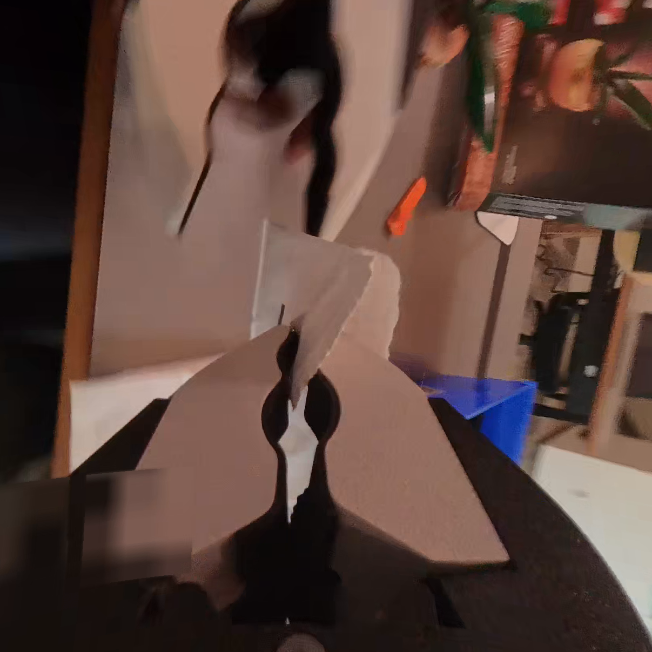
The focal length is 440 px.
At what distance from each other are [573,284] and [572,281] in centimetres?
4.3

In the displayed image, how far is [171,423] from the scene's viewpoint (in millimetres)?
85

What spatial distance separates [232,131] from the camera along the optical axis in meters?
0.26

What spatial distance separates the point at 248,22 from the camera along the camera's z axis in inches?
6.73

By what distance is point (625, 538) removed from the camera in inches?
158.20

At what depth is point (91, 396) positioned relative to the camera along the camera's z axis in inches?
7.80

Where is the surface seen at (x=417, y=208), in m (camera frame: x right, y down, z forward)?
(0.087, -0.113, 0.442)

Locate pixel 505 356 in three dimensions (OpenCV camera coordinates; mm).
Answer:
(304, 55, 761)

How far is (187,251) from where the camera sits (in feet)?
0.79

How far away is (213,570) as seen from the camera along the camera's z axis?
6.2 centimetres

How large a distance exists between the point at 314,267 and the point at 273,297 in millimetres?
26

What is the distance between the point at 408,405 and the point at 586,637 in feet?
0.15

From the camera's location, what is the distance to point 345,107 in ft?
0.48

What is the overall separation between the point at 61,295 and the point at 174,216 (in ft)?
0.65

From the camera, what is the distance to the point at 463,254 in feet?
1.80

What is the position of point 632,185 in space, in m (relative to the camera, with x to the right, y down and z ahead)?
(0.268, -0.122, 0.413)

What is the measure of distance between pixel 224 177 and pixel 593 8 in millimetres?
393
